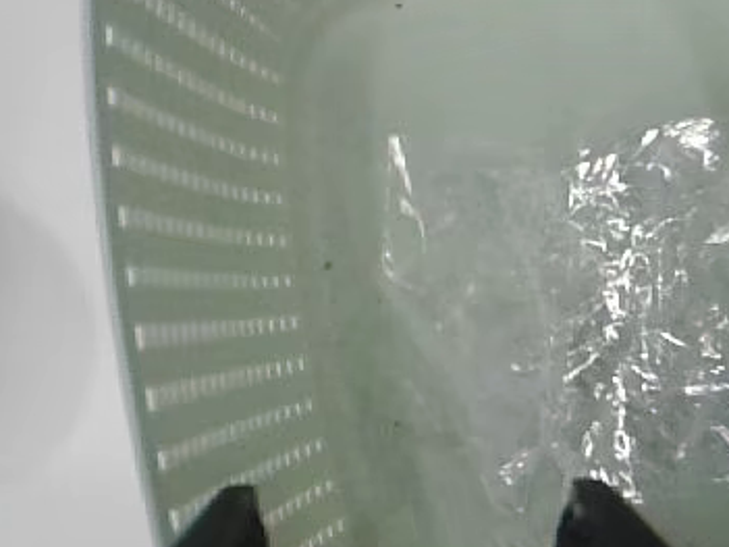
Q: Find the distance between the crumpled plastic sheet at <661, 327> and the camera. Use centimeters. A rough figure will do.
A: 25 centimeters
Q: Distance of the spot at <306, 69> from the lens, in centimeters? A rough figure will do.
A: 26 centimeters
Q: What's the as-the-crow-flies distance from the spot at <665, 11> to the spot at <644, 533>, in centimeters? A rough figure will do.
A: 18 centimeters
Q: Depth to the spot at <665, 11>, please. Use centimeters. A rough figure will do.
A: 25 centimeters
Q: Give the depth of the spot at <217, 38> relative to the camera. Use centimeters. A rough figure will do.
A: 23 centimeters
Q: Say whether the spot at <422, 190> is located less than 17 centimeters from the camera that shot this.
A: No
